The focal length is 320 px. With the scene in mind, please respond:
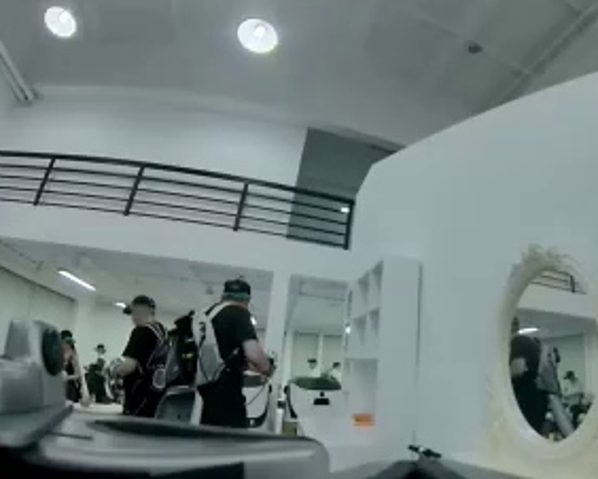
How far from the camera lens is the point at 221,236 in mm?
3961

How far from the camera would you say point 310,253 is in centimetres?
395.9

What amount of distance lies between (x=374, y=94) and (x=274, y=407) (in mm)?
4577

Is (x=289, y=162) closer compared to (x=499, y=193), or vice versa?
(x=499, y=193)

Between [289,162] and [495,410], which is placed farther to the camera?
[289,162]

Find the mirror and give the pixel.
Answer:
(556, 367)

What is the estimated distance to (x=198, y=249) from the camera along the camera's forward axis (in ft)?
12.720

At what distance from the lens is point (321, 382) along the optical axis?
2.916 m

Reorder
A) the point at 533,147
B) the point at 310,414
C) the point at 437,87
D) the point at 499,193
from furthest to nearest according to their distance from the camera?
the point at 437,87 > the point at 310,414 > the point at 499,193 > the point at 533,147

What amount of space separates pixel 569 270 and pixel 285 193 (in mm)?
3875

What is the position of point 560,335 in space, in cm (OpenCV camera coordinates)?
(76.7, 27.4, 71.1)

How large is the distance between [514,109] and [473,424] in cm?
143.3

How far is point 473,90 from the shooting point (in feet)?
14.376

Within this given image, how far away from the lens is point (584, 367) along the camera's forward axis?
1.937ft

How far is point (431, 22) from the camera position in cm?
376.7

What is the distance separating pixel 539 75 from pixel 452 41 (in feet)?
4.646

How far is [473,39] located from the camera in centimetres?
377.4

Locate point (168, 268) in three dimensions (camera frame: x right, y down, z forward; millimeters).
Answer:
(-1565, 304, 4055)
